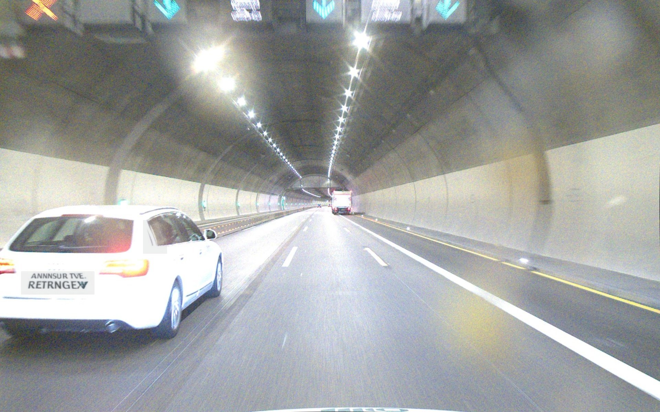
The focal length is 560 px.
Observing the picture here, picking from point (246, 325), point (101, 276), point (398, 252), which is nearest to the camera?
point (101, 276)

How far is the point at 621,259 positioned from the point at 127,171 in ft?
75.3

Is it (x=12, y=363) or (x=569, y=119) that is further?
(x=569, y=119)

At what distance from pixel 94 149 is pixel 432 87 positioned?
1417 centimetres

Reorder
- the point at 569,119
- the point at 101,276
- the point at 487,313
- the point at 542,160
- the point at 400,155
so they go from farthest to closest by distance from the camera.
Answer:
the point at 400,155 > the point at 542,160 > the point at 569,119 > the point at 487,313 > the point at 101,276

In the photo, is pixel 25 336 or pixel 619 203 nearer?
pixel 25 336

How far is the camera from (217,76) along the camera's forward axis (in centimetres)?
2712

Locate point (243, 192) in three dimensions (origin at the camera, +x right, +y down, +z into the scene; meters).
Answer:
(-11.70, -1.19, 70.85)

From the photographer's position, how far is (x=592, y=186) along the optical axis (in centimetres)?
1416

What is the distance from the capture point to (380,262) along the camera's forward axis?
596 inches

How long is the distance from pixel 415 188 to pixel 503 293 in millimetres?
30089

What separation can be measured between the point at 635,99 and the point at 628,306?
188 inches

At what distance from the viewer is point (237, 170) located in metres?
57.7

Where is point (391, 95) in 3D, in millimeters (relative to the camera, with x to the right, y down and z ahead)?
(2750, -5046, 27461)

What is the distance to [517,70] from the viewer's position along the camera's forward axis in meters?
15.4

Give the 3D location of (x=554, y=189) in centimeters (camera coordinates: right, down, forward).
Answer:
(632, -36, 1601)

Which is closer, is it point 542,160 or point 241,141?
point 542,160

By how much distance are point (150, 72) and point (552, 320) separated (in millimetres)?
18995

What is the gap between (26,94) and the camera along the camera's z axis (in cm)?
1659

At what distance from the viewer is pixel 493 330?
22.9 feet

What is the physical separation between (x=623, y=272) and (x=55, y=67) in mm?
16364

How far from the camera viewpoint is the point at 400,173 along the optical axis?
43.8 meters

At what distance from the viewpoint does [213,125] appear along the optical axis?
36217 mm
